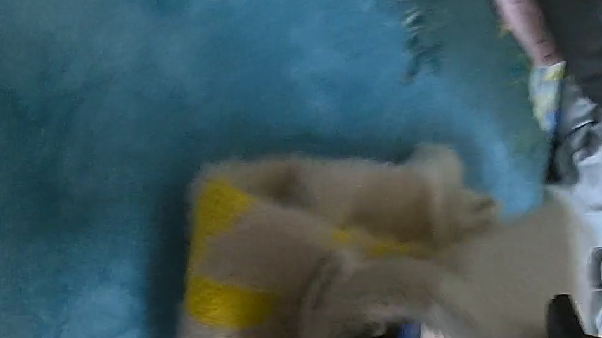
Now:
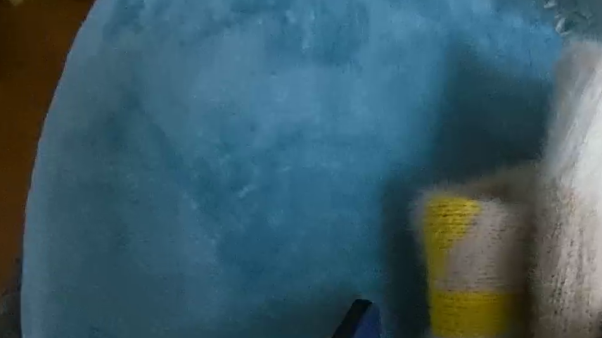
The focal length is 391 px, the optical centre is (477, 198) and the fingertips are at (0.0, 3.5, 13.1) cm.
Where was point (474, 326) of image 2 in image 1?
[224, 317]
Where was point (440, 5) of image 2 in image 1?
out of view
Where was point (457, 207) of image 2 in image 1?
[229, 198]
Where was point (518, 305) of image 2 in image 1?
[274, 306]
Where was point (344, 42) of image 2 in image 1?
out of view
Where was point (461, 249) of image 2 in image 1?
[223, 241]
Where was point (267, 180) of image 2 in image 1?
[66, 122]
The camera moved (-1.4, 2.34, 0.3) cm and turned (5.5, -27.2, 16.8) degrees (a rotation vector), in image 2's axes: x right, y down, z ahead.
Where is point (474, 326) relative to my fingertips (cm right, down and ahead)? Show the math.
In image 1: (224, 317)
Lens distortion: too large to triangulate
Estimated depth ≈ 12.2 cm
Right of the camera = (x - centre x) · depth / focal length = (474 - 477) · 12.2 / 391 = -0.1 cm
Down from the camera = (y - centre y) · depth / focal length = (326 - 198) · 12.2 / 391 = 4.0 cm
From the fingertips = (right, down, depth) - fingertips = (-0.1, 4.0, 12.2) - (0.0, 3.5, 13.1) = (-0.1, 0.5, -0.9) cm
If I closed now, would that point be between the fingertips? yes
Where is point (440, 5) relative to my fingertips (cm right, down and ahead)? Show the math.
In image 1: out of view, so can't triangulate
Estimated depth ≈ 17.2 cm
Right of the camera ≈ -1.8 cm
Down from the camera ≈ -9.4 cm
From the fingertips = (right, down, depth) - fingertips = (-1.8, -9.4, 17.2) - (0.0, 3.5, 13.1) = (-1.8, -12.9, 4.1) cm
If I closed now, would that point be between the fingertips? no
